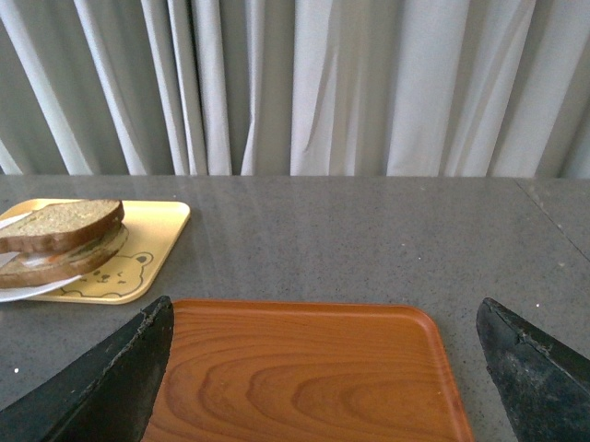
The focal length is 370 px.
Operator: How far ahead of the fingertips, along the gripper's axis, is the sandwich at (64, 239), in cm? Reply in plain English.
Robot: Counting only the direction the gripper points, the sandwich at (64, 239) is ahead of the jaw tips by 27.7 centimetres.
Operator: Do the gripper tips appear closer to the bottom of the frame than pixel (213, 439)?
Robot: No.
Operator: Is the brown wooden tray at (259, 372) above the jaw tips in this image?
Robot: No.
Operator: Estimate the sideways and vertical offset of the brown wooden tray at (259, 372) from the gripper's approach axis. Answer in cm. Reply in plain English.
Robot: The alignment correction needed for the brown wooden tray at (259, 372) in the end effector's frame is 4.2 centimetres left and 22.6 centimetres down.
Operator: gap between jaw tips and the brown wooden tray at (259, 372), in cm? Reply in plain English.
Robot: The distance from the fingertips to the brown wooden tray at (259, 372) is 27.7 centimetres.
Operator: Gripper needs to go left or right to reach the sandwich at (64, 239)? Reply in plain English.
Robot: The sandwich at (64, 239) lies to the gripper's left.
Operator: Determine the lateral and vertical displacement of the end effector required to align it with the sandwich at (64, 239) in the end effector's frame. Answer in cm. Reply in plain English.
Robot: Aligning the claw with the sandwich at (64, 239) in the tool frame takes 27.4 centimetres left and 15.5 centimetres down.
